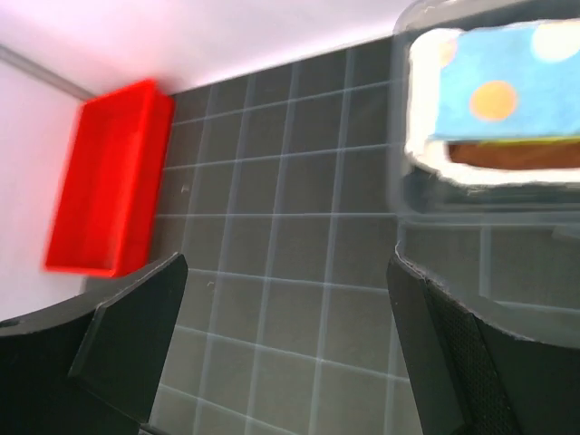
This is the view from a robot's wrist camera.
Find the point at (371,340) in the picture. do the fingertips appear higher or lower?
higher
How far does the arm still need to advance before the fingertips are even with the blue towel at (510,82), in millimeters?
roughly 282 mm
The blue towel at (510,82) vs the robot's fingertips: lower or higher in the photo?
higher
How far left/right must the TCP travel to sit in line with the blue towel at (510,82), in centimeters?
right by 24 cm
